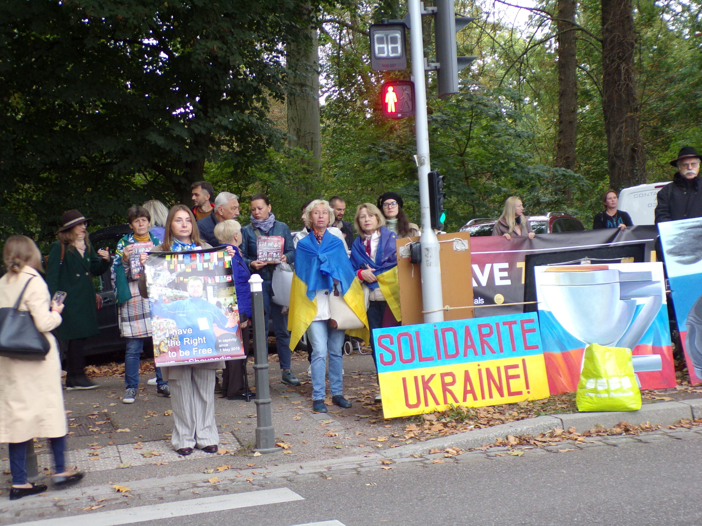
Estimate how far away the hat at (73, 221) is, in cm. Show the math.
Edge pixels: (56, 232), (91, 218)
Real size: about 35.2 cm
Size in pixels = sqrt((91 - 56)^2 + (232 - 218)^2) = 38 px
Focal length: about 1130 px
Depth = focal length * real size / size in pixels = 1130 * 35.2 / 38 = 1046.7 cm
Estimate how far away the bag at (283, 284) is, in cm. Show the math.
Edge pixels: (284, 262), (279, 304)
Real size: about 35.8 cm
Size in pixels = sqrt((284 - 279)^2 + (304 - 262)^2) = 42 px
Depth = focal length * real size / size in pixels = 1130 * 35.8 / 42 = 963.2 cm
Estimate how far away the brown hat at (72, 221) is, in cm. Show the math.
Edge pixels: (56, 232), (91, 218)
Real size: about 34.9 cm
Size in pixels = sqrt((91 - 56)^2 + (232 - 218)^2) = 38 px
Depth = focal length * real size / size in pixels = 1130 * 34.9 / 38 = 1037.8 cm
